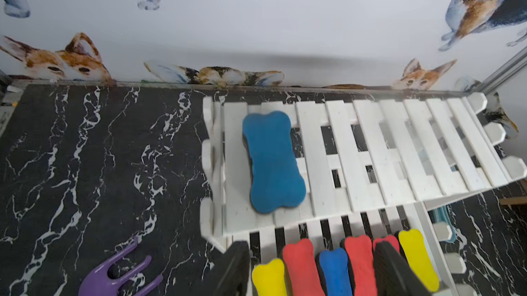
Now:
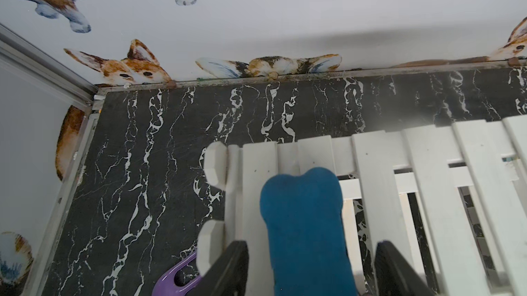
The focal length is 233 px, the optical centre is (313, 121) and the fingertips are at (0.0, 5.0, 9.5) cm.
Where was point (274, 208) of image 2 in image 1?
[251, 129]
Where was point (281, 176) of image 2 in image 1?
[254, 114]
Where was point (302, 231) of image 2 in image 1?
[267, 140]
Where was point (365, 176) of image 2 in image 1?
[303, 127]
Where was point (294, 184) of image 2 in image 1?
[263, 118]
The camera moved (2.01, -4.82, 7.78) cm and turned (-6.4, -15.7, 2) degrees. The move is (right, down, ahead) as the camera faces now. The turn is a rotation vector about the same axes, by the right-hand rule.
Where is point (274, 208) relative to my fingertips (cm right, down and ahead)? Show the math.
Match in image 1: (251, 129)
Lens distortion: small
With the camera's turn undone = (251, 129) rotated by (6.4, 15.7, -2) degrees = (316, 104)
Parallax in y = 104 − 208 = -104 px
Pixels from centre = 104 − 121 = -17 px
Depth = (focal length × move down − pixels from centre × move ahead) / parallax = (233 × (-4.82) − (-17) × 7.78) / (-104) = (-1123.06 − (-132.26)) / (-104) = -990.8 / (-104) = 9.5 cm
Right of the camera ≈ -1.6 cm
Down from the camera ≈ 3.3 cm
From the fingertips = (right, down, depth) − fingertips = (-1.6, 3.3, 9.5) − (0.0, 5.0, 9.5) = (-1.6, -1.7, 0.0) cm
If I closed now, would that point be between the fingertips? maybe
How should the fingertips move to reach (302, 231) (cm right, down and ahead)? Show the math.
Match in image 1: (267, 140)
Lens distortion: small
With the camera's turn undone = (267, 140) rotated by (6.4, 15.7, -2) degrees = (332, 114)
Parallax in y = 114 − 231 = -117 px
Pixels from centre = 114 − 121 = -7 px
Depth = (focal length × move down − pixels from centre × move ahead) / parallax = (233 × (-4.82) − (-7) × 7.78) / (-117) = (-1123.06 − (-54.46)) / (-117) = -1068.6 / (-117) = 9.1 cm
Right of the camera ≈ -0.4 cm
Down from the camera ≈ 4.1 cm
From the fingertips = (right, down, depth) − fingertips = (-0.4, 4.1, 9.1) − (0.0, 5.0, 9.5) = (-0.4, -0.9, -0.4) cm
If I closed now, would that point be between the fingertips? maybe
